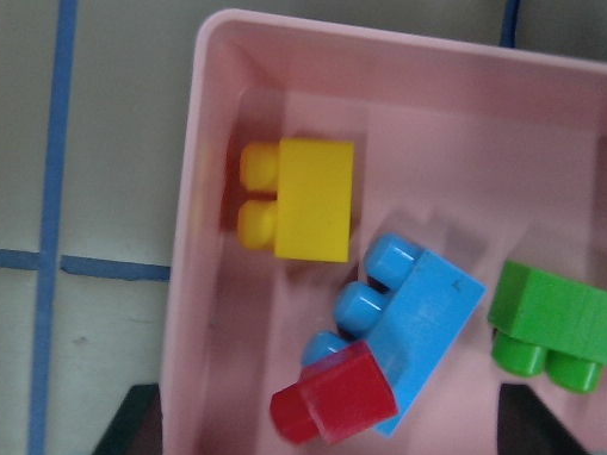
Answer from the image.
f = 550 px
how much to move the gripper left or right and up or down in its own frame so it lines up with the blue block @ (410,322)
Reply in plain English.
To line the gripper up with the blue block @ (410,322) in its own frame, it should move 4.9 cm to the right and 2.3 cm down.
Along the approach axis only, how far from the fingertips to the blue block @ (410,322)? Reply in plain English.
For the fingertips to be even with the blue block @ (410,322), the arm must advance 12.3 cm.
